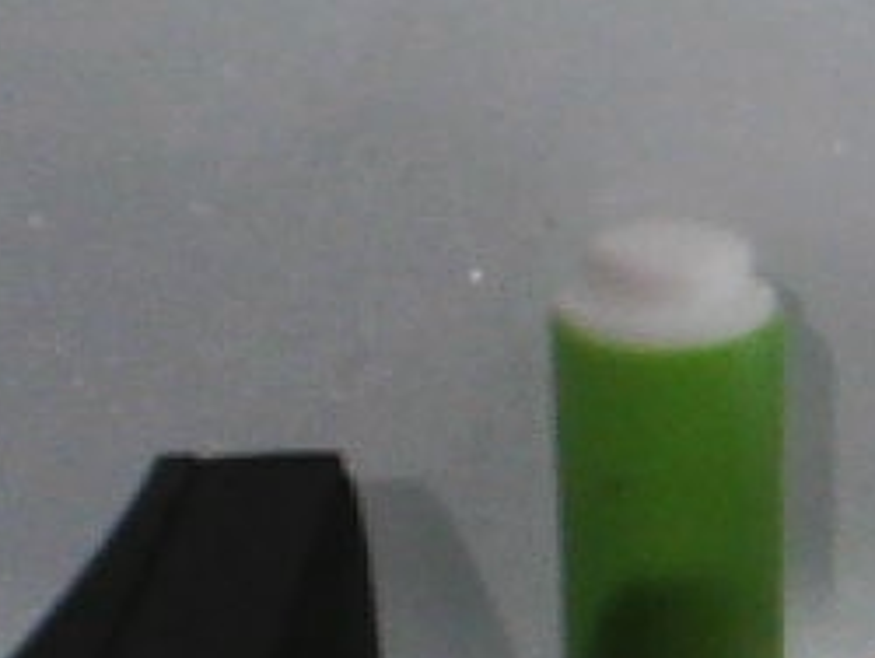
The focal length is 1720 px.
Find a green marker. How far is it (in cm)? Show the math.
Pixel: (666, 327)
Endpoints: (566, 611), (780, 610)
Size in the image = √((780 − 566)² + (611 − 610)²) = 214 px
Real size ≈ 1.5 cm
Distance from the camera = focal length × real size / size in the image = 1720 × 1.5 / 214 = 12.1 cm
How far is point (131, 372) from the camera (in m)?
0.125
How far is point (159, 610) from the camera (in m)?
0.095
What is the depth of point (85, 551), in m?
0.127
